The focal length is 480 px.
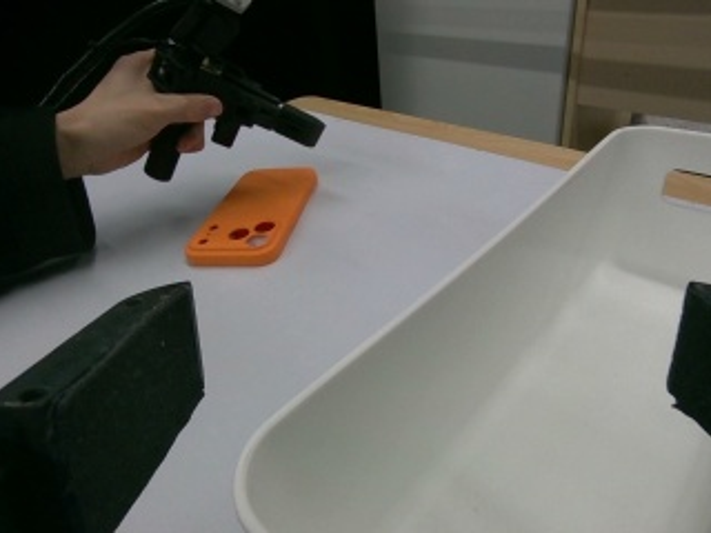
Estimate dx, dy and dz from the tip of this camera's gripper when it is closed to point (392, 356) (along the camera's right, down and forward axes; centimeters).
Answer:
(-0.5, 2.3, 4.6)

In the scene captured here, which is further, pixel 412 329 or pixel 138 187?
pixel 138 187

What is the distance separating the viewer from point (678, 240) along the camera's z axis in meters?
0.268

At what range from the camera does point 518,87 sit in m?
1.474

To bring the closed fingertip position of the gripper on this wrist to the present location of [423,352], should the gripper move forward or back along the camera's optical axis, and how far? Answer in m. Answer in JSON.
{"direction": "forward", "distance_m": 0.059}

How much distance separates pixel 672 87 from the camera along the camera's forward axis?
120.6 cm

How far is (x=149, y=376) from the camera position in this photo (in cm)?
7.6

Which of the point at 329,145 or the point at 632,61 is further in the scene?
the point at 632,61

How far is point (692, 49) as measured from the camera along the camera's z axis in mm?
1136

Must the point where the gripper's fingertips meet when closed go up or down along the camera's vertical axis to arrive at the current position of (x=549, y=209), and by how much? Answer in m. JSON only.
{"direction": "up", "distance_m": 0.032}

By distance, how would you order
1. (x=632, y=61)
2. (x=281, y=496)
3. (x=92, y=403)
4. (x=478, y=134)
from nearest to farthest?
(x=92, y=403) < (x=281, y=496) < (x=478, y=134) < (x=632, y=61)

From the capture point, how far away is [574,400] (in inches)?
8.88

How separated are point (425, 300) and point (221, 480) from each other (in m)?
0.134

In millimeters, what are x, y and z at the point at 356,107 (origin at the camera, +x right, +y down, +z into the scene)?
(3, -233, 710)

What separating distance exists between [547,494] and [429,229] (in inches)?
8.73

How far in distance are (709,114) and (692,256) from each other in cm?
122.8

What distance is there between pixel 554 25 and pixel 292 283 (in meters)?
1.332

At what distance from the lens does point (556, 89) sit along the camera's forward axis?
4.606 feet

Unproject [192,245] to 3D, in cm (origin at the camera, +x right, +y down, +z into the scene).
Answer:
(-12.3, -1.6, 37.7)

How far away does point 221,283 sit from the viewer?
35.2cm

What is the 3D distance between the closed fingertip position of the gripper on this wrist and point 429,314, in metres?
0.056

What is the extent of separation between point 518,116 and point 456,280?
1522 mm

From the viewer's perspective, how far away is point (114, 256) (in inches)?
15.86

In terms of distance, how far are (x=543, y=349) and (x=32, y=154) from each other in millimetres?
354

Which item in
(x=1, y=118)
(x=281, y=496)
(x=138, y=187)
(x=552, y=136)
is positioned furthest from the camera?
(x=552, y=136)

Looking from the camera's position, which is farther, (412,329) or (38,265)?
(38,265)

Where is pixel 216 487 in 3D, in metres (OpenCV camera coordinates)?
(-0.061, 0.099, 0.220)
